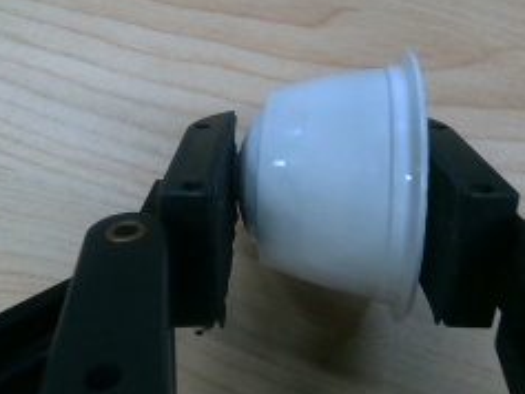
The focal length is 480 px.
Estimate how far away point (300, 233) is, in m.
0.080
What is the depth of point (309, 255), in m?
0.081
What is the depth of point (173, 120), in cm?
13.3
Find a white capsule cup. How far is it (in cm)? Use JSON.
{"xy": [335, 147], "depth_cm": 8.0}
